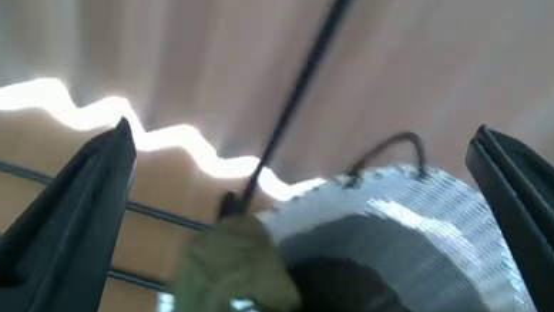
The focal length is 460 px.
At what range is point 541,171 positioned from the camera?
0.17 metres

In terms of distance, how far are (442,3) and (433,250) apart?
45.3cm

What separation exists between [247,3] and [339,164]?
19.99 inches

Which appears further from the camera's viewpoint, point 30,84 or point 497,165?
point 30,84

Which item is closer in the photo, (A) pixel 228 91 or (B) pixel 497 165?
(B) pixel 497 165

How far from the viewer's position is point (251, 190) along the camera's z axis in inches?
31.24

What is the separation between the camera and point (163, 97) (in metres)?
1.08

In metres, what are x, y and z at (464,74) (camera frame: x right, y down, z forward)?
(0.393, -0.169, 0.957)

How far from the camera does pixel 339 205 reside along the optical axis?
729 mm

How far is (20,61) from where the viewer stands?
3.416ft

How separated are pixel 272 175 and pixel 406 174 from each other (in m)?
0.54

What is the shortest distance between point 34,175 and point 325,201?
67.0cm

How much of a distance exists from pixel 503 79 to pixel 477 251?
15.06 inches

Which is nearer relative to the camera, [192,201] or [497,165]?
[497,165]

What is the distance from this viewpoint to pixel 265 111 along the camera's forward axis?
1.09 metres

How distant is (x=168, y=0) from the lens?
2.858ft

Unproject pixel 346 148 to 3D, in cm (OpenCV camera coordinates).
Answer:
(17.8, -1.7, 116.5)

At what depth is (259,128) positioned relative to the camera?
1.14 meters

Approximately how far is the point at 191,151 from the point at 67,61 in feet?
1.17

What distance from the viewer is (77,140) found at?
3.598 feet

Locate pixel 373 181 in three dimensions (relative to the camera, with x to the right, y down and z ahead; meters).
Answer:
(0.148, 0.040, 0.698)
